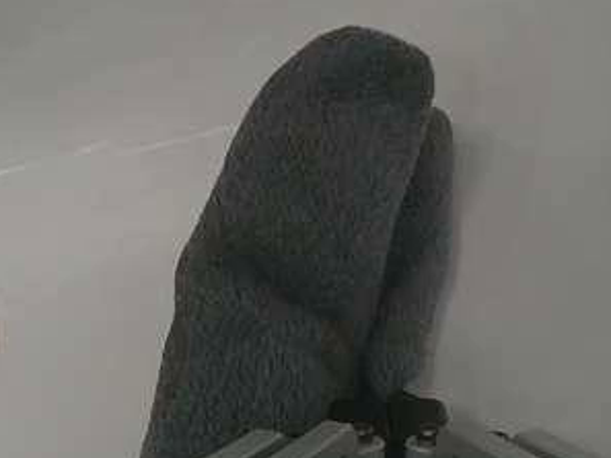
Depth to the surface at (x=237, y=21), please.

About 10.1 inches.

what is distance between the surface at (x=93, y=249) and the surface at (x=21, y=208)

About 1.3 inches.

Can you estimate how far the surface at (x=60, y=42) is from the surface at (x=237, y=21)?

About 2.4 inches.

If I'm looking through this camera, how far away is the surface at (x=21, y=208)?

About 11.6 inches.

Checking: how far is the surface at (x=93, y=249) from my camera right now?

About 11.2 inches.

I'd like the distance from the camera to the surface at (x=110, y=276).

About 11.1 inches.

